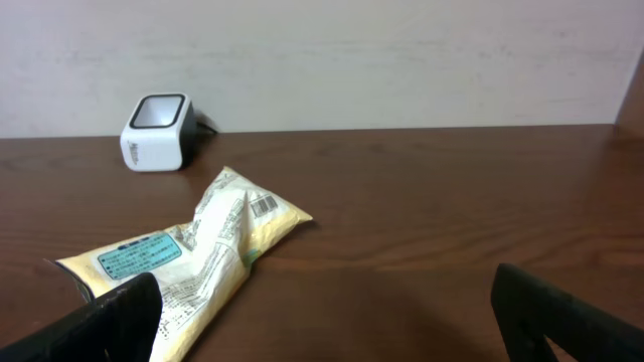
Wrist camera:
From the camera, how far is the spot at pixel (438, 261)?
It's roughly 0.320 metres from the lens.
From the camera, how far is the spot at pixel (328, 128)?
It's roughly 0.612 metres from the lens.
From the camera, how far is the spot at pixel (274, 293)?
It's roughly 0.295 metres from the lens.
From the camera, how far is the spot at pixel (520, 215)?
It's roughly 0.376 metres from the lens.
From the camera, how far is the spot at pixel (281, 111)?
It's roughly 0.595 metres from the lens.
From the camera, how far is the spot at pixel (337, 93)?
It's roughly 0.577 metres from the lens.
